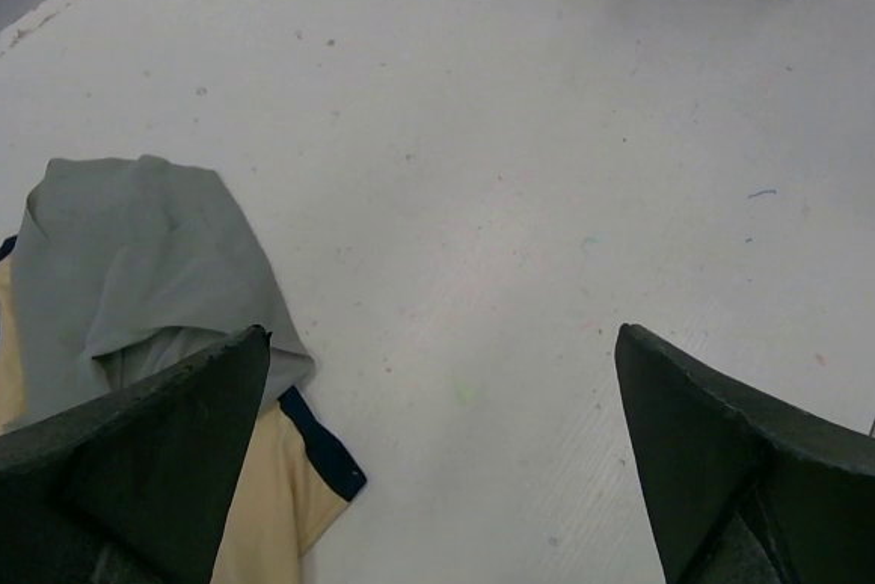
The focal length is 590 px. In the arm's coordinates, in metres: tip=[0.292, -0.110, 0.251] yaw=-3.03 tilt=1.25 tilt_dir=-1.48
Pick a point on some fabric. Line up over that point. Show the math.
Fabric: at (300, 479)
Where the gripper would land: (437, 428)
Gap right in the picture ~ -0.079 m
Gap up in the picture ~ -0.030 m
Picture right, in the arm's axes = (cos(yaw), sin(yaw)) = (cos(-3.03), sin(-3.03)) = (-0.994, -0.111)
Picture up, in the arm's axes = (-sin(yaw), cos(yaw)) = (0.111, -0.994)
Move = gap right * picture right + gap up * picture up = -0.079 * (-0.994, -0.111) + (-0.030) * (0.111, -0.994) = (0.075, 0.039) m
Goal = tip + move = (0.292, -0.110) + (0.075, 0.039) = (0.367, -0.071) m
Length of the move = sqrt(0.075**2 + 0.039**2) = 0.085 m
Lined up before the move (within 0.02 m)? 0.085 >= 0.02, so no
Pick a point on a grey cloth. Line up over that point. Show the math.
Grey cloth: at (139, 267)
Where the gripper would land: (437, 428)
Gap right in the picture ~ -0.191 m
Gap up in the picture ~ 0.093 m
Picture right, in the arm's axes = (cos(yaw), sin(yaw)) = (cos(-3.03), sin(-3.03)) = (-0.994, -0.111)
Picture up, in the arm's axes = (-sin(yaw), cos(yaw)) = (0.111, -0.994)
Move = gap right * picture right + gap up * picture up = -0.191 * (-0.994, -0.111) + 0.093 * (0.111, -0.994) = (0.200, -0.071) m
Goal = tip + move = (0.292, -0.110) + (0.200, -0.071) = (0.492, -0.181) m
Length of the move = sqrt(0.200**2 + (-0.071)**2) = 0.212 m
Lined up before the move (within 0.02 m)? 0.212 >= 0.02, so no
